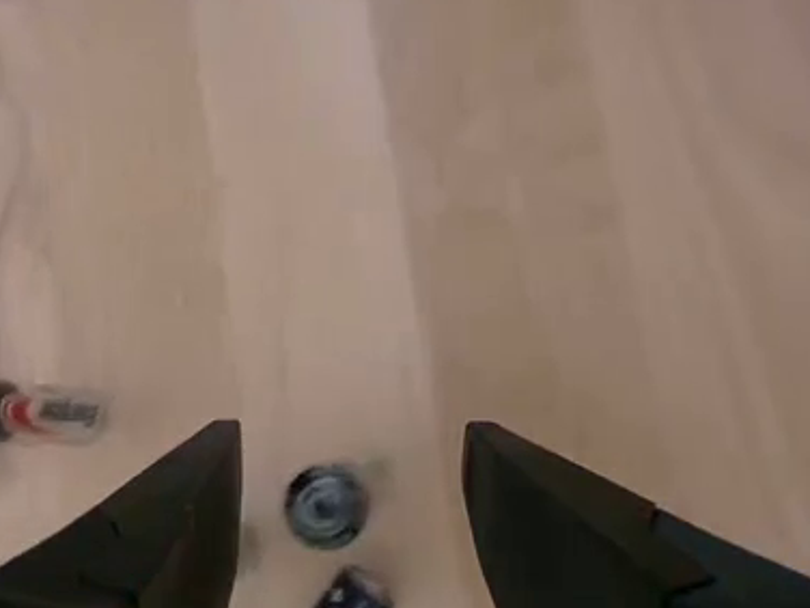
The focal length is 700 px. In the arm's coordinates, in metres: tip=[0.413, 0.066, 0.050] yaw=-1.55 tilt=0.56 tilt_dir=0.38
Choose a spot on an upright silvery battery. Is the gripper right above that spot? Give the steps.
Upright silvery battery: pixel (326, 505)
Spot straight below the gripper: (400, 451)
Error right in the picture ≈ -0.008 m
Error up in the picture ≈ -0.009 m
Picture right, in the arm's axes = (cos(yaw), sin(yaw)) = (cos(-1.55), sin(-1.55)) = (0.021, -1.000)
Picture up, in the arm's axes = (-sin(yaw), cos(yaw)) = (1.000, 0.021)
Move = error right · picture right + error up · picture up = -0.008 · (0.021, -1.000) + (-0.009) · (1.000, 0.021) = (-0.009, 0.008) m
Target = tip + move = (0.413, 0.066) + (-0.009, 0.008) = (0.404, 0.074) m
Distance to move = √((-0.009)² + 0.008²) = 0.012 m
Lined up (within 0.02 m)? 0.012 < 0.02, so yes
